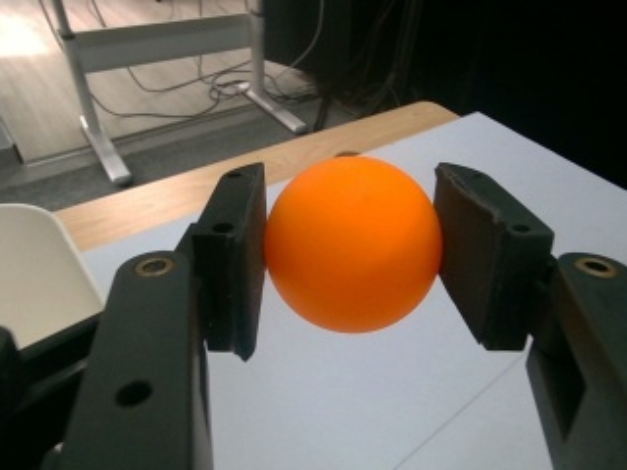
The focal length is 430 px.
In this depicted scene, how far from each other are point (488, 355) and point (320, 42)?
187.1 centimetres

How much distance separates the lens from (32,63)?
2281mm

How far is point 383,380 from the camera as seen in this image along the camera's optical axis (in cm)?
31.7

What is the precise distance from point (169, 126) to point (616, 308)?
2.045m

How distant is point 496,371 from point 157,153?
167.6 cm

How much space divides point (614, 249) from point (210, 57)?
253.9 centimetres

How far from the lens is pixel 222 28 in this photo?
1.817 m

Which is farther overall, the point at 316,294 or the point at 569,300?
the point at 316,294

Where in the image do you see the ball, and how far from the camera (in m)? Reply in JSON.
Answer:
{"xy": [353, 243], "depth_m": 0.095}

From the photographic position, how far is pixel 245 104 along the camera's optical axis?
6.984 ft

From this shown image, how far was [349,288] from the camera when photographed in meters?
0.098

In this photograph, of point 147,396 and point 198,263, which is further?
point 198,263

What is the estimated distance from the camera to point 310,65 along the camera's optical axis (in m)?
2.035

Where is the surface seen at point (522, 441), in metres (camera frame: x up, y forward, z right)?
(-0.144, 0.290, 0.145)

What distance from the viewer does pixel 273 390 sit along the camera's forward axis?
305 millimetres

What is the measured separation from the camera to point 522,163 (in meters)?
0.571

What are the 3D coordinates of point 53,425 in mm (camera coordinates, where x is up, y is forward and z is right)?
(-30, 68, -41)

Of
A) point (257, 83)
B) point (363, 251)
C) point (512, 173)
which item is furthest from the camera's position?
point (257, 83)
